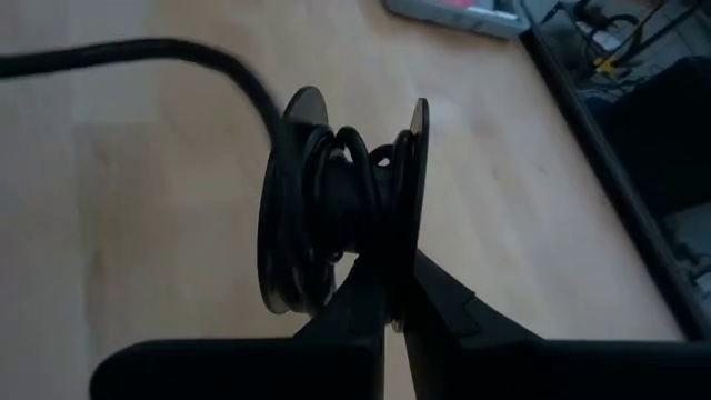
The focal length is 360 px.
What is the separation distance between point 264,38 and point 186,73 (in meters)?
0.073

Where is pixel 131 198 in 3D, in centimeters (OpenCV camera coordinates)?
(-12.3, -0.2, 19.4)

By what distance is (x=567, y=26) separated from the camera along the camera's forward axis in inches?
93.99

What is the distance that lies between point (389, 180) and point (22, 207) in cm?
18.3

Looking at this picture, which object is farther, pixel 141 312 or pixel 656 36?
pixel 656 36

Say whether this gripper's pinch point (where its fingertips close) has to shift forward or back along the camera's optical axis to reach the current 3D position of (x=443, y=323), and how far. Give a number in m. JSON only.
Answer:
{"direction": "back", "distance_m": 0.045}

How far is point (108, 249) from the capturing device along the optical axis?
17.9 centimetres

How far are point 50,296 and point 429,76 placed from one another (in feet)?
1.071

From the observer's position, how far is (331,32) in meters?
0.318

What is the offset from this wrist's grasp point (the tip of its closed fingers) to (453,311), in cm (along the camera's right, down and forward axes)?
(0.7, 0.2, -4.2)

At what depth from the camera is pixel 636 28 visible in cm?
205.1

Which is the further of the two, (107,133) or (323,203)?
(107,133)

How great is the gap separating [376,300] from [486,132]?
0.317 m

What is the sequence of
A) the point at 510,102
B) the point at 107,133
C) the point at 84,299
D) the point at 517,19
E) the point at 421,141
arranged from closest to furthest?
the point at 421,141, the point at 84,299, the point at 107,133, the point at 510,102, the point at 517,19

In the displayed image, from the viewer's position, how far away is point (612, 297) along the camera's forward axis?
1.077 ft

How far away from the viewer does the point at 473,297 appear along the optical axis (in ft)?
0.242

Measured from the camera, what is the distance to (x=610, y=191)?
1.294 feet

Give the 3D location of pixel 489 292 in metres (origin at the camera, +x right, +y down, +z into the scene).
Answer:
(0.098, 0.068, 0.270)

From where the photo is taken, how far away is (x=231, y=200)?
21.7 centimetres

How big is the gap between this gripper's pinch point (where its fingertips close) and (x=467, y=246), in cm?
18.6

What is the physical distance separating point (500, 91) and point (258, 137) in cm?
27.9

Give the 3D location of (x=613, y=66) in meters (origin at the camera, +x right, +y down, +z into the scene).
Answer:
(1.493, -0.797, 2.094)

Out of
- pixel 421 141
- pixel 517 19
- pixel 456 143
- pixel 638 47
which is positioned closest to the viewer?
pixel 421 141

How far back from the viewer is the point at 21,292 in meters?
0.159

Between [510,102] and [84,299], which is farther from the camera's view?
[510,102]

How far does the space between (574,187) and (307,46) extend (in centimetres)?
30.3

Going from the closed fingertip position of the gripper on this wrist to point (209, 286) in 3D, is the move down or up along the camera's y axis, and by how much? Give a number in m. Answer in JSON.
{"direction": "down", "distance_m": 0.026}
